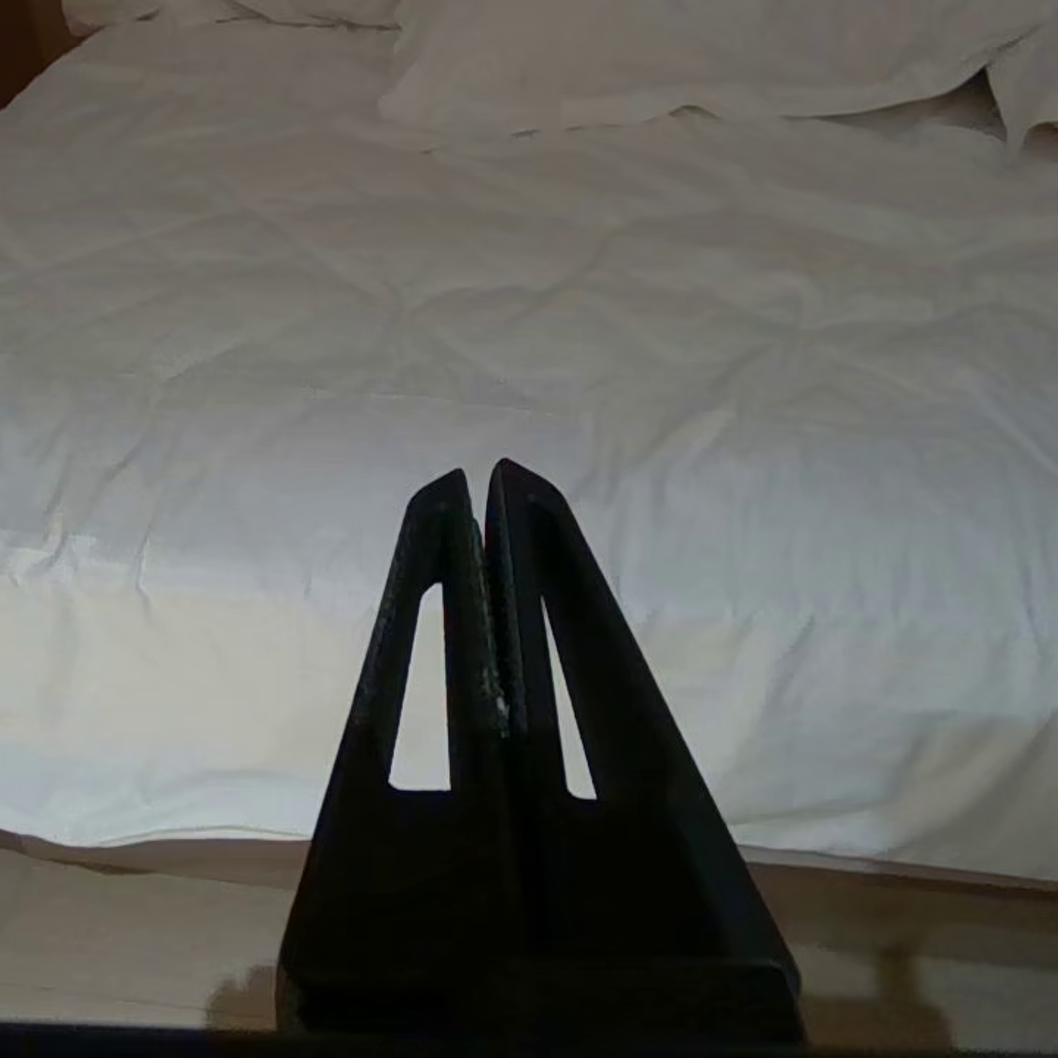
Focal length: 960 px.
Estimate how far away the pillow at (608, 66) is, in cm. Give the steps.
Actual size: about 58.2 cm
Endpoints: (396, 66), (982, 66)
Apparent size = 982 - 396 = 586 px
Depth = focal length * actual size / apparent size = 960 * 58.2 / 586 = 95.3 cm
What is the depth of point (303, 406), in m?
0.64
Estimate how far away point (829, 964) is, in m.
0.91
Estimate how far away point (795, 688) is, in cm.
56.2
